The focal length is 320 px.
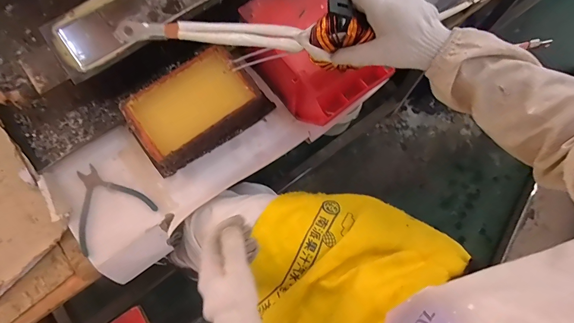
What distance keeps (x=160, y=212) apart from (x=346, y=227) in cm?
30.5

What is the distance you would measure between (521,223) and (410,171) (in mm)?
443

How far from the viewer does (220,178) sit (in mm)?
560

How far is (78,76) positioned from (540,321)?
64.7 centimetres

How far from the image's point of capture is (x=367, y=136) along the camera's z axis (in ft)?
4.825

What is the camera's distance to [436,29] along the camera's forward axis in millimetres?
363

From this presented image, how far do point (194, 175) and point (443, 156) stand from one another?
4.157 feet

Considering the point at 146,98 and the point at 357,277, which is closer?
the point at 357,277

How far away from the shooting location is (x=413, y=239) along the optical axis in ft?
1.522

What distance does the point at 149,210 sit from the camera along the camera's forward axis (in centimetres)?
53.6

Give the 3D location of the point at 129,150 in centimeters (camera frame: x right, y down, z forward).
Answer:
(-28.0, -2.0, 57.0)

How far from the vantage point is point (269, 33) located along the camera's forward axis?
0.394m

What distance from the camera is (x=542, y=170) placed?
0.371m

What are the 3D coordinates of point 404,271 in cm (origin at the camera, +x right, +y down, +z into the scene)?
(15.3, 14.4, 41.8)

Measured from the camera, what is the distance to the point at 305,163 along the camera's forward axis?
50.49 inches

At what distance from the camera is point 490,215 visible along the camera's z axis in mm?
1370

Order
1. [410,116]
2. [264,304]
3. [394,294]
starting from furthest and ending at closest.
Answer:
[410,116]
[264,304]
[394,294]

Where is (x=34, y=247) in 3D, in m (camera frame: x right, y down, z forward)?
(-0.429, 0.146, 0.545)

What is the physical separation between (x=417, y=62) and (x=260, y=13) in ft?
0.926

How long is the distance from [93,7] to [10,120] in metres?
0.256

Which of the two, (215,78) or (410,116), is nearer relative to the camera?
(215,78)

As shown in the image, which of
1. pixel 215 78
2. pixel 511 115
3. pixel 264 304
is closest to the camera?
pixel 511 115

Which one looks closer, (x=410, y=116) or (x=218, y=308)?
(x=218, y=308)
